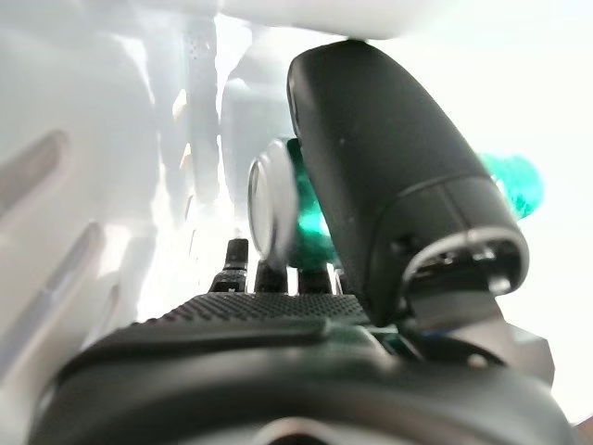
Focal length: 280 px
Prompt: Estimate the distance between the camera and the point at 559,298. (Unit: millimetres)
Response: Estimated at 221 mm.

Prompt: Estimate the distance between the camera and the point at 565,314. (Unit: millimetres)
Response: Estimated at 218 mm.

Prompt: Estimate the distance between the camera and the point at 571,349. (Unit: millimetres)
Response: Estimated at 217 mm.

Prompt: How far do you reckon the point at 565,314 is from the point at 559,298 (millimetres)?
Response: Roughly 13 mm.

